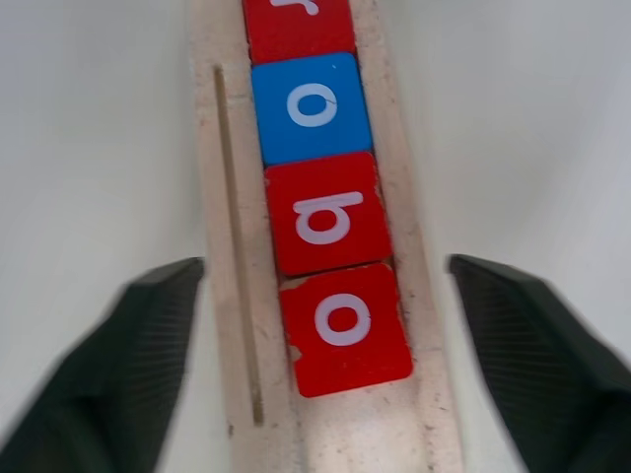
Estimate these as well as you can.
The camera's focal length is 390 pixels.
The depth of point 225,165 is 11.3 cm.
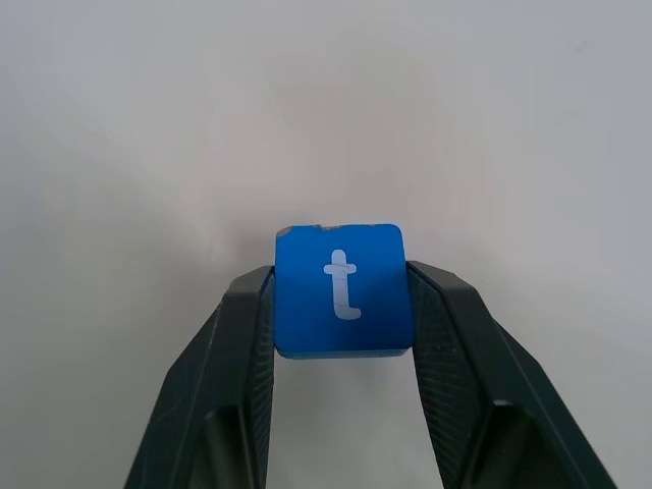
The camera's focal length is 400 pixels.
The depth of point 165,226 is 13.2 cm.
